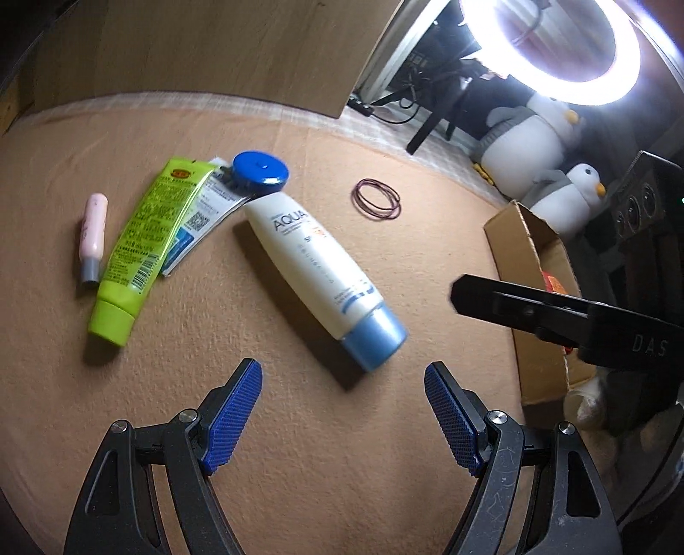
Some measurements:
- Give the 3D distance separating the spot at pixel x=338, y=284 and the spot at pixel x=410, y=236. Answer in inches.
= 4.9
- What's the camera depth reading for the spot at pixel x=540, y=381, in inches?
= 8.4
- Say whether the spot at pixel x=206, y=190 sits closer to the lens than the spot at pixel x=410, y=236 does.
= yes
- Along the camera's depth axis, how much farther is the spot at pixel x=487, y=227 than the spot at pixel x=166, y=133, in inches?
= 5.5
